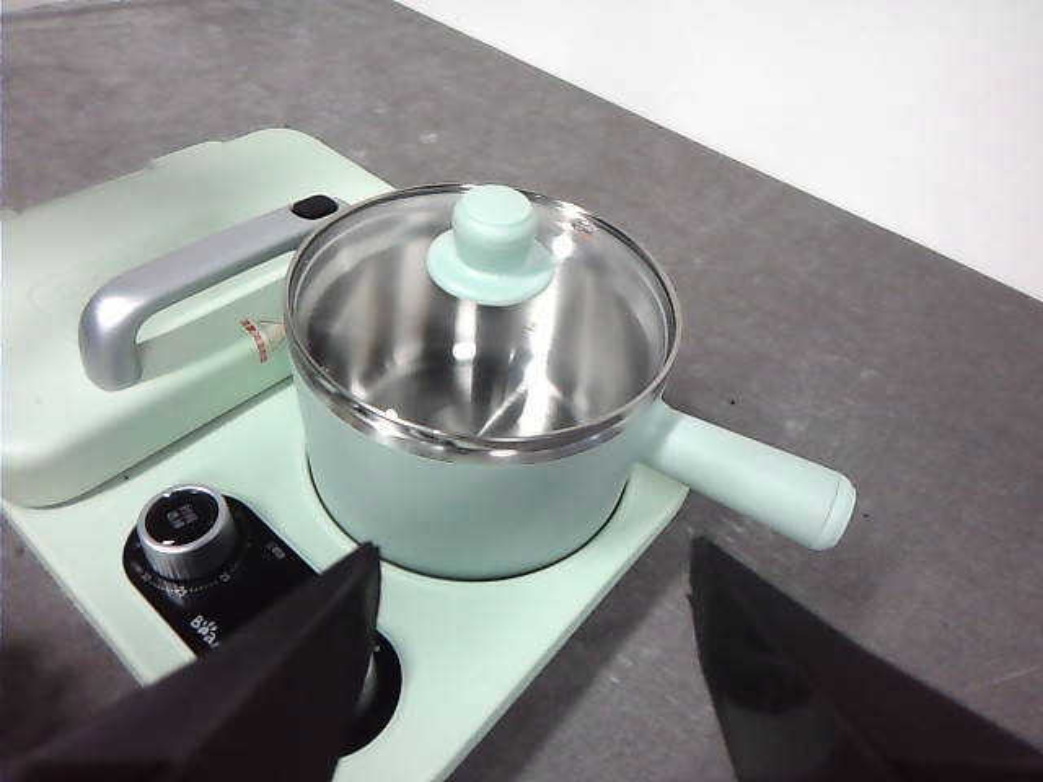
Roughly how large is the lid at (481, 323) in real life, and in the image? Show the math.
Physical size ≈ 15.2 cm
Edges: (288, 317), (677, 330)
Apparent size = √((677 - 288)² + (330 - 317)²) = 389 px
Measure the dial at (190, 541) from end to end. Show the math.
Physical size ≈ 3.8 cm
Edges: (169, 488), (204, 576)
Apparent size = √((204 - 169)² + (576 - 488)²) = 95 px
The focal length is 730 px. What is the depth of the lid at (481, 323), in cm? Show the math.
Distance from the camera = focal length × physical size / apparent size = 730 × 15.2 / 389 = 28.5 cm
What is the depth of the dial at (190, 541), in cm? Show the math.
Distance from the camera = focal length × physical size / apparent size = 730 × 3.8 / 95 = 29.2 cm
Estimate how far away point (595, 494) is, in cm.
29.3
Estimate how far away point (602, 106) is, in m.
0.760
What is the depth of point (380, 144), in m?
0.653
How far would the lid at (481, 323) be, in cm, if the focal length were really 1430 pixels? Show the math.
Distance from the camera = focal length × physical size / apparent size = 1430 × 15.2 / 389 = 55.9 cm
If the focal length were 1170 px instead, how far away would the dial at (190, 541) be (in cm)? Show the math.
Distance from the camera = focal length × physical size / apparent size = 1170 × 3.8 / 95 = 46.8 cm
